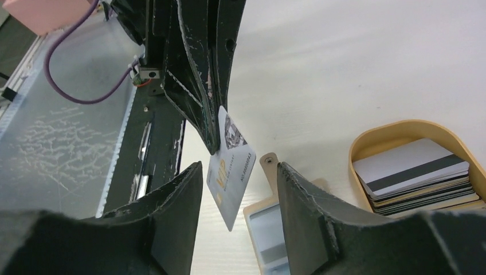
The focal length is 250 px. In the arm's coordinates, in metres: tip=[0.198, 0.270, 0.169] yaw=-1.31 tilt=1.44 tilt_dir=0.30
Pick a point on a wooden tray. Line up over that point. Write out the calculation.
Wooden tray: at (390, 136)
Where the gripper would land: (242, 170)
Offset right in the image ≈ 0.132 m
Offset up in the image ≈ 0.079 m
Image right, in the arm's axes = (cos(yaw), sin(yaw)) = (cos(-1.31), sin(-1.31)) = (0.258, -0.966)
Image up, in the arm's axes = (-sin(yaw), cos(yaw)) = (0.966, 0.258)
Move = offset right × image right + offset up × image up = 0.132 × (0.258, -0.966) + 0.079 × (0.966, 0.258) = (0.110, -0.107) m
Goal = tip + move = (0.198, 0.270) + (0.110, -0.107) = (0.308, 0.163) m
Length of the move = √(0.110² + (-0.107)²) = 0.153 m
Lined up already (within 0.02 m)? 0.153 ≥ 0.02, so no
